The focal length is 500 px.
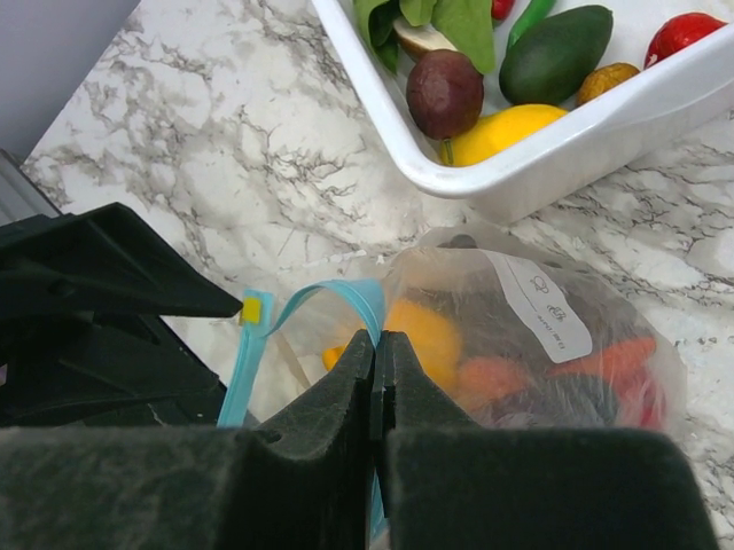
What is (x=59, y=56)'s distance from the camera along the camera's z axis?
65.3 cm

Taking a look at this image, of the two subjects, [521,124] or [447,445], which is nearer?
[447,445]

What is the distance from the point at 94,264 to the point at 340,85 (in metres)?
0.326

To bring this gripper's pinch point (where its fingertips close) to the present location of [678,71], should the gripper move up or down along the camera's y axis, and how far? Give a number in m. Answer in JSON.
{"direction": "up", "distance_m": 0.118}

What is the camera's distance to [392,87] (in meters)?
0.395

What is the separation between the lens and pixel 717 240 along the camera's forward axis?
328mm

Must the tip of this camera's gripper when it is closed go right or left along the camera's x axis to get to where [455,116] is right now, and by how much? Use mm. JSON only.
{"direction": "right", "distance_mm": 58}

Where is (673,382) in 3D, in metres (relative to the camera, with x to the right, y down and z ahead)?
(0.204, 0.071, 0.313)

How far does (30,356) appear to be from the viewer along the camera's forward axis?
0.819 feet

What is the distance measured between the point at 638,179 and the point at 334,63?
0.306 metres

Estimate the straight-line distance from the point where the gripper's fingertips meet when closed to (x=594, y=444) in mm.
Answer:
118

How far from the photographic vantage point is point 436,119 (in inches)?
13.59

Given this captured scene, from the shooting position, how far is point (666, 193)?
34.8 centimetres

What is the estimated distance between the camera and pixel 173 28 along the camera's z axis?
0.602 m

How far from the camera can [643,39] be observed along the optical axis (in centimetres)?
37.6

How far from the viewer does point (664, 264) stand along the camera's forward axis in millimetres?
338

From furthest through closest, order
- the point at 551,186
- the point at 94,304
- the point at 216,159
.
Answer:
the point at 216,159, the point at 551,186, the point at 94,304

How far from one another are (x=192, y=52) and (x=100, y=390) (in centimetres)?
45.7

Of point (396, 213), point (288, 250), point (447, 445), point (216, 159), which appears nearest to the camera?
point (447, 445)

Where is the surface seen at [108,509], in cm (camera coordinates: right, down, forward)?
(-1.6, 1.5, 3.2)

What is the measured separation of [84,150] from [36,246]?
466mm

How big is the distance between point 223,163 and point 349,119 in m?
0.143

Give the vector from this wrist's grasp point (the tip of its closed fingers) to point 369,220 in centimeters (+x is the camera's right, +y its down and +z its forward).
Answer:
(-0.1, -6.7, 29.1)

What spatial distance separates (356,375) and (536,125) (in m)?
0.290

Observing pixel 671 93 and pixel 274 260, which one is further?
pixel 274 260

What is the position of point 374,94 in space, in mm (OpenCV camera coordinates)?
(5, -105, 289)

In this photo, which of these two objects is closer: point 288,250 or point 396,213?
point 396,213
